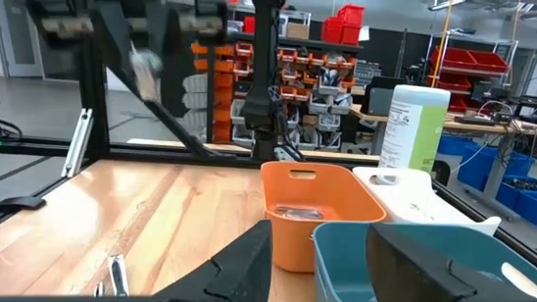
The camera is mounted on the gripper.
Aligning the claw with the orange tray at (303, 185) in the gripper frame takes 0.02 meters right and 0.15 meters down.
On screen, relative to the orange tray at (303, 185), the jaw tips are lower.
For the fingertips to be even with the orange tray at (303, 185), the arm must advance 0.40 meters.
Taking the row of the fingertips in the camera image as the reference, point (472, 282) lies below it.
